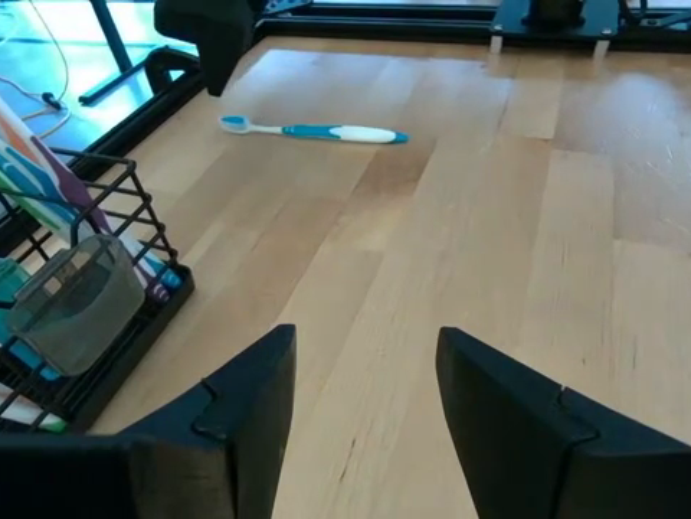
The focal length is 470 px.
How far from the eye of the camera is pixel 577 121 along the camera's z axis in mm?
425

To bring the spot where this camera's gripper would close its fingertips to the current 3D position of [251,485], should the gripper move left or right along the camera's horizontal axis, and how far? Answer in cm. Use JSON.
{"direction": "left", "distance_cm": 1.8}

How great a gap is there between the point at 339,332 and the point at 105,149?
31.0 centimetres

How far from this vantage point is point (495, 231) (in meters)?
0.336

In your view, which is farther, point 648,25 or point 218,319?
point 648,25

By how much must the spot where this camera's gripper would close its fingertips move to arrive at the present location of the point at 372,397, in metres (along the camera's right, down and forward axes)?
(0.010, 0.054, 0.143)

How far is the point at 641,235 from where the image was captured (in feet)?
1.055

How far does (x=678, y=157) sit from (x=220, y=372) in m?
0.423

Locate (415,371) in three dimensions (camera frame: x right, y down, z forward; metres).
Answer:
(0.039, 0.063, 0.263)

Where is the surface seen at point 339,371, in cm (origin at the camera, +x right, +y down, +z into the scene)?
(-0.4, 6.4, 26.6)

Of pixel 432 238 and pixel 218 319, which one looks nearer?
pixel 218 319

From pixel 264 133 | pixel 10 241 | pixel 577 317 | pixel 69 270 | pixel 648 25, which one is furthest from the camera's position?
pixel 648 25

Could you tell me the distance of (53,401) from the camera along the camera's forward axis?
0.228 m

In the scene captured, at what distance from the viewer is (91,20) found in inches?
136.77

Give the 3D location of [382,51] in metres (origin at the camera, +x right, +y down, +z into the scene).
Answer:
(0.044, -0.254, 0.572)

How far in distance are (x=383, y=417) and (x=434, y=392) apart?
1.21 inches

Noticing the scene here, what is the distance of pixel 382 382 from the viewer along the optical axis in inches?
10.20

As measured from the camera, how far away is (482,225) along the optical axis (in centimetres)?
34.1

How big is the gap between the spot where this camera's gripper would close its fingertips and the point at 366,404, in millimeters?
152

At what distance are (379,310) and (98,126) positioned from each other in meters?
2.583

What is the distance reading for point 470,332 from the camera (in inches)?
10.94

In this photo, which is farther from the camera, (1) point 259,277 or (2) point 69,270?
(1) point 259,277

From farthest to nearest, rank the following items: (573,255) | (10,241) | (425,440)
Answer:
1. (10,241)
2. (573,255)
3. (425,440)

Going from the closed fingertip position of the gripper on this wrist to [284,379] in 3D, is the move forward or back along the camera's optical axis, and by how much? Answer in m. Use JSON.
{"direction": "back", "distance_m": 0.023}

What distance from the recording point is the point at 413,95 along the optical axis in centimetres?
48.5

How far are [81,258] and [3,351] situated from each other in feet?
0.169

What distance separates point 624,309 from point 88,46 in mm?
3835
